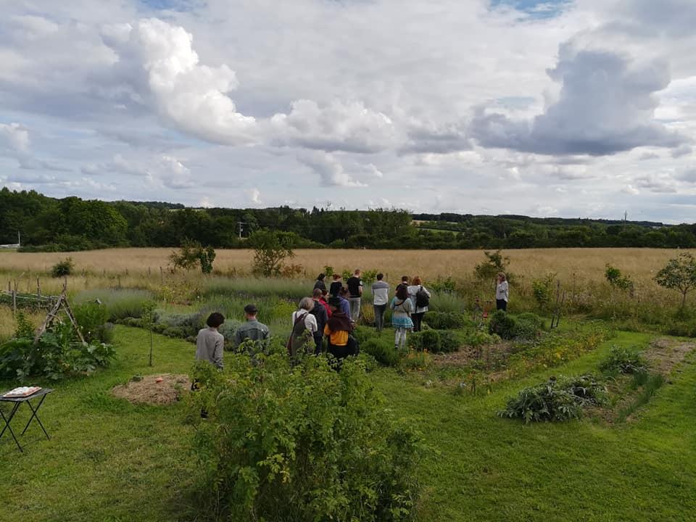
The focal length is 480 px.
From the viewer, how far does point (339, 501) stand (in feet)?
12.8

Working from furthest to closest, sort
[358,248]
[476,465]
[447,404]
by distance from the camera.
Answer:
[358,248]
[447,404]
[476,465]

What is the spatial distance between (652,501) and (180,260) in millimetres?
21548

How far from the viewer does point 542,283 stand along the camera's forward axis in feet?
57.3

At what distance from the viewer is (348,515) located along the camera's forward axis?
4242mm

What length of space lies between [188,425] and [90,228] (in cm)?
6839

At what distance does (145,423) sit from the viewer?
23.3 feet

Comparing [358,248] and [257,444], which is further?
[358,248]

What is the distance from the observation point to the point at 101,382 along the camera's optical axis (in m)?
8.99

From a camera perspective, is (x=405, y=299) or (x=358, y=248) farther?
(x=358, y=248)

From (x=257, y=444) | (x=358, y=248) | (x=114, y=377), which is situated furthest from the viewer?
(x=358, y=248)

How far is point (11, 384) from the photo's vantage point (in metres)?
8.65

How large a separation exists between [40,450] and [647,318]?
16333 mm

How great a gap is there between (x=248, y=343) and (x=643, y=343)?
37.2 feet

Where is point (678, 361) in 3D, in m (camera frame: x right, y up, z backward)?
(7.19, -2.18, -10.38)

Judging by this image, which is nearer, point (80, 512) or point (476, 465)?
point (80, 512)

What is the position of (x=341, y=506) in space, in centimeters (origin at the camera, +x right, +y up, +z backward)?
(-6, -213, -414)

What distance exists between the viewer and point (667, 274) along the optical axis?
15.2 meters

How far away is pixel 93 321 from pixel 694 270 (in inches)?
672

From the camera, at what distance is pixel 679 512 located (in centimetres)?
491

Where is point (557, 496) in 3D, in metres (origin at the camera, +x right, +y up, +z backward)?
(2.28, -2.56, -5.20)

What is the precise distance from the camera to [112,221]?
227 feet

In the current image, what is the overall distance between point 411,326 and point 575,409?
439 cm
